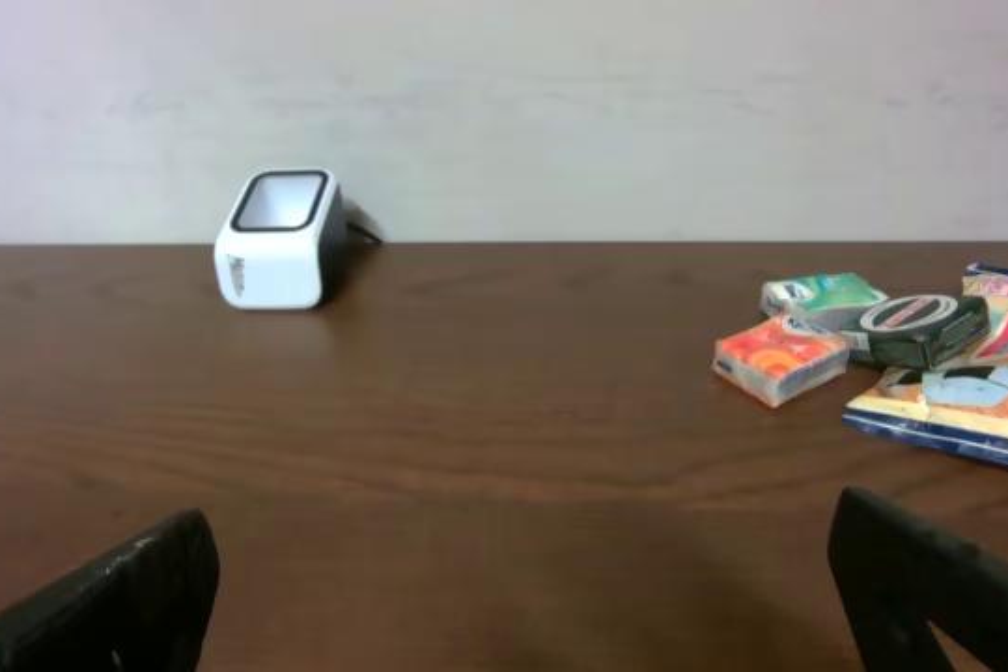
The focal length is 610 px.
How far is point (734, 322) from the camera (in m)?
0.470
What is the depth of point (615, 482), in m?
0.331
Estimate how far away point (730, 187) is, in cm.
57.6
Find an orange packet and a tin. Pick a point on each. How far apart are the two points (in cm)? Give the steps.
Orange packet: at (781, 357), depth ~ 37.8 cm
Tin: at (923, 329), depth ~ 37.0 cm
Offset across the image ~ 8.6 cm
Depth offset = 37.8 - 37.0 = 0.8 cm
Total distance = sqrt(offset across the image**2 + depth offset**2) = sqrt(8.6**2 + 0.8**2) = 8.6 cm
